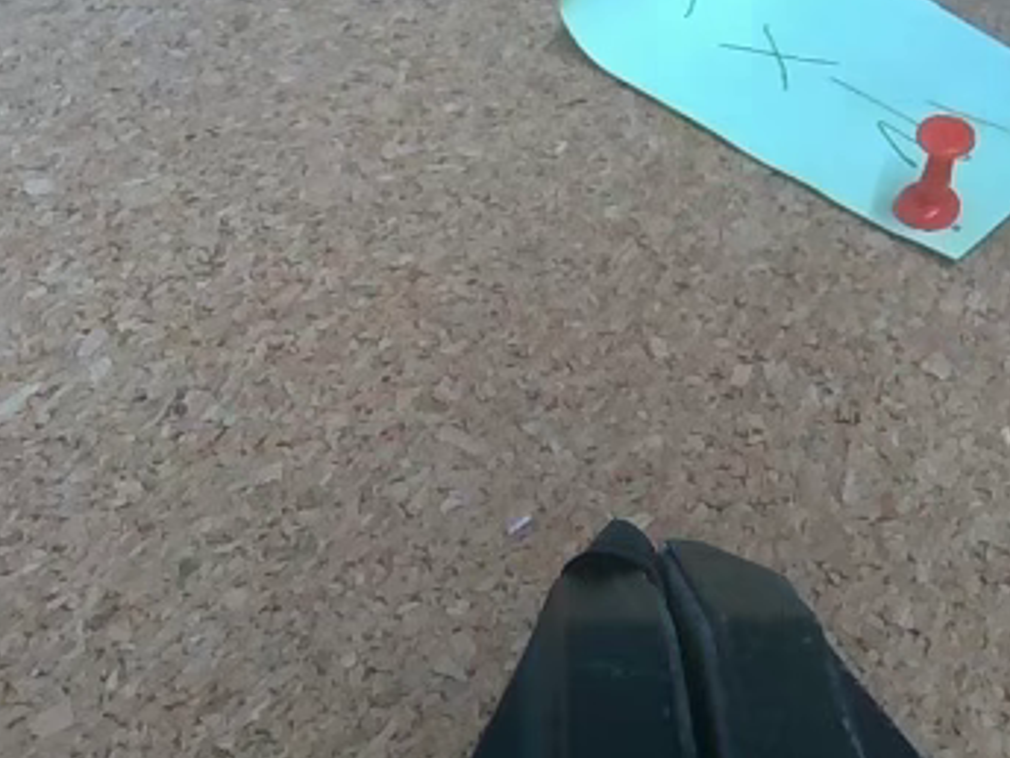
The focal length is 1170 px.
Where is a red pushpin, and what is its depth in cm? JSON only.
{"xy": [926, 207], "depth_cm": 14.3}
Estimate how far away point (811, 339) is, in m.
0.131
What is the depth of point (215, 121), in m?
0.152
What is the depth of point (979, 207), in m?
0.148
